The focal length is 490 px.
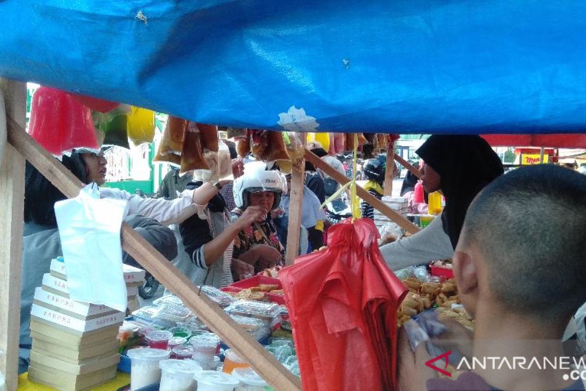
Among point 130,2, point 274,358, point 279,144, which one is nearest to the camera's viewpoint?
point 130,2

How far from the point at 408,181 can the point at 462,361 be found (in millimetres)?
7897

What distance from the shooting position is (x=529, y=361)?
35.2 inches

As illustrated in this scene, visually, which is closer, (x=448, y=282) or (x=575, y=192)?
(x=575, y=192)

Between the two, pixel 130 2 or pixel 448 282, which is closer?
pixel 130 2

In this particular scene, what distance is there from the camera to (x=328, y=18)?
100 centimetres

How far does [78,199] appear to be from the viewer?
1.55 meters

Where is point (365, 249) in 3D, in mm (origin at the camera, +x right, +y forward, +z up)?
(176, 1194, -130)

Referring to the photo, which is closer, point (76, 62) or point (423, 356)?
point (423, 356)

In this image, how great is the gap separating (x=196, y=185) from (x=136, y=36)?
2513mm

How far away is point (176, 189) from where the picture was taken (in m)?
4.84

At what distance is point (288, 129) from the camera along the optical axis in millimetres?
1167

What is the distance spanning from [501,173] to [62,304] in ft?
6.63

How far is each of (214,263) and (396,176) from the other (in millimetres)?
9331

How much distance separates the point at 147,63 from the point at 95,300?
0.83 metres

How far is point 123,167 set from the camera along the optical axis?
9648 mm

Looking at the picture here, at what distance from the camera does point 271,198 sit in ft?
12.1

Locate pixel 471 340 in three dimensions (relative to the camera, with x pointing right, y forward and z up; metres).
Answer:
(0.37, 1.02, -0.30)

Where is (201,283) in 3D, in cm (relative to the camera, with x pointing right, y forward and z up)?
(-65, 351, -63)

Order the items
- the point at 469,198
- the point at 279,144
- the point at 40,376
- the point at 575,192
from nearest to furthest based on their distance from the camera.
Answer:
the point at 575,192, the point at 40,376, the point at 469,198, the point at 279,144

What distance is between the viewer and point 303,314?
1112 mm

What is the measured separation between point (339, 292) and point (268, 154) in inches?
82.4

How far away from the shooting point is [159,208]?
3.25 meters
